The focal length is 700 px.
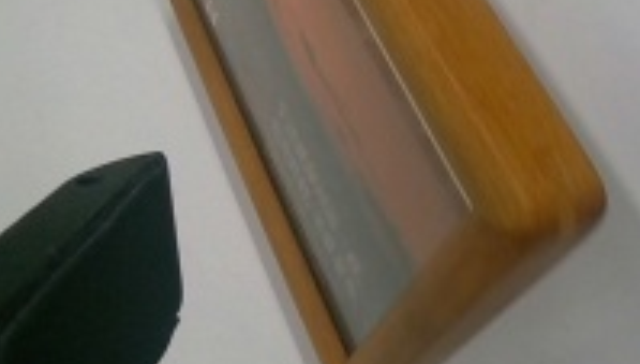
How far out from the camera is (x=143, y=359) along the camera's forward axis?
0.09 meters

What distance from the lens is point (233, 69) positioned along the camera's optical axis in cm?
24.0

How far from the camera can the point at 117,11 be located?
0.942 feet

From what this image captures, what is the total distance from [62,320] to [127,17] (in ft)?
0.77

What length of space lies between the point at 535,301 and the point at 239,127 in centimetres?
11.4

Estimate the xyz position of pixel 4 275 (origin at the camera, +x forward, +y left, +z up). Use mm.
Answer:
(70, 29, -8)

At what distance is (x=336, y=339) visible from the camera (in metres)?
0.21

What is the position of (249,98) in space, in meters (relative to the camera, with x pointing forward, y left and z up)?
(0.233, 0.022, 0.028)

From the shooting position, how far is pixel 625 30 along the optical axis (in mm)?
242

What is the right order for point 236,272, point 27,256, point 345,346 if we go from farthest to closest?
point 236,272
point 345,346
point 27,256

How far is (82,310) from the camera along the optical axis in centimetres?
7.5

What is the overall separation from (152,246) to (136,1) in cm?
21.9

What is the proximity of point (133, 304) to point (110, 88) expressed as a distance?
204 mm

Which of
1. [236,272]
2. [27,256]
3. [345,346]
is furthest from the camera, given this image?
[236,272]

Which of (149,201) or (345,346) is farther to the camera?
(345,346)

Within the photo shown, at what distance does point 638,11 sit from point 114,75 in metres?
0.20

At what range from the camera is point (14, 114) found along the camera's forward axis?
27.9 centimetres

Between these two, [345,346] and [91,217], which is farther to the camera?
[345,346]

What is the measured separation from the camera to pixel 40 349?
6.9 cm

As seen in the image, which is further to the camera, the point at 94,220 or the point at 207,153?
the point at 207,153

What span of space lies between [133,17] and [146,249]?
216 mm

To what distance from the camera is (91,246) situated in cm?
7.7

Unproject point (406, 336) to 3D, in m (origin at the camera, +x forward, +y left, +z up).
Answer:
(0.164, -0.021, -0.036)
